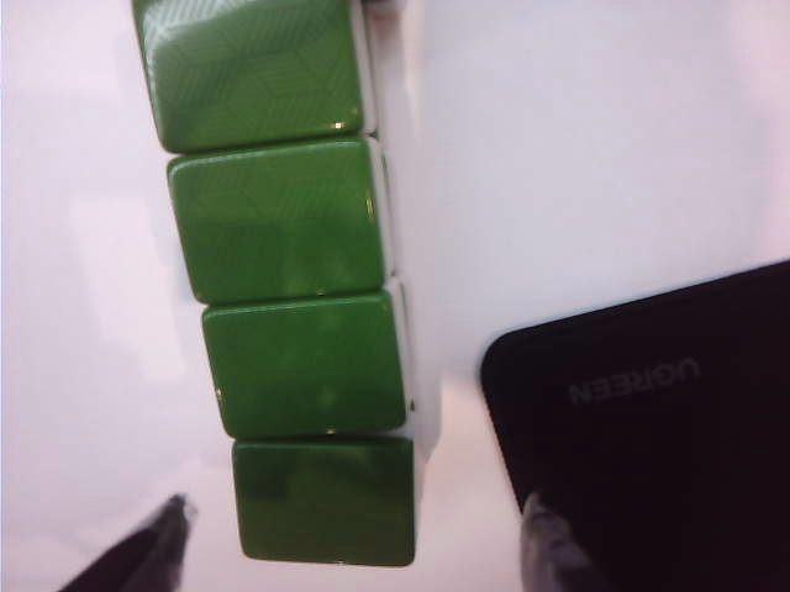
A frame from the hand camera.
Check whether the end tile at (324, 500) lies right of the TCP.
nope
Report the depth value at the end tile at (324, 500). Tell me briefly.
Roughly 5.2 inches from the viewpoint.
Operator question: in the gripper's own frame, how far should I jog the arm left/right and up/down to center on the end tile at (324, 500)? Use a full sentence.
Move the gripper 0.4 inches to the left and 1.1 inches down.
